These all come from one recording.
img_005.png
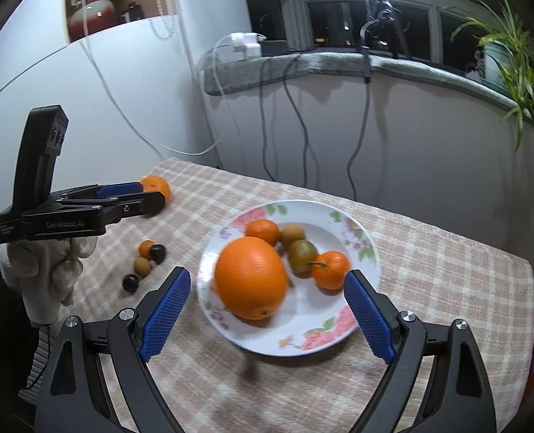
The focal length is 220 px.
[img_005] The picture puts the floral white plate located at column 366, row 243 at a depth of 20 cm.
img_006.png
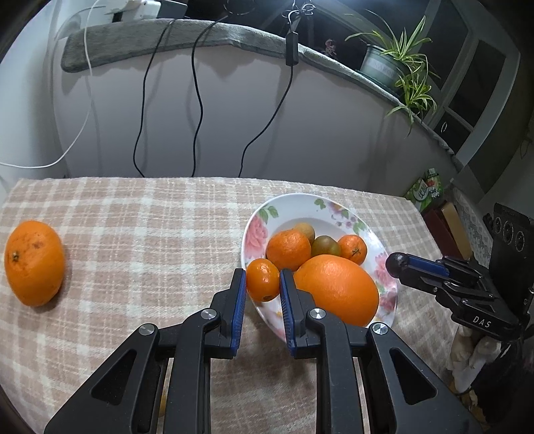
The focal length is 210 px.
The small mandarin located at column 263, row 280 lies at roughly 12 cm from the camera.
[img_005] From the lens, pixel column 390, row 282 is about 20 cm away.
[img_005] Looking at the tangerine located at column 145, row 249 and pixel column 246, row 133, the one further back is pixel column 246, row 133.
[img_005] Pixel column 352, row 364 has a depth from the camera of 15 cm.
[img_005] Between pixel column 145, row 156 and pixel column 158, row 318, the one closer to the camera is pixel column 158, row 318.
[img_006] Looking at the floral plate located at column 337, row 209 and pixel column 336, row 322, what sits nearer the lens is pixel column 336, row 322.
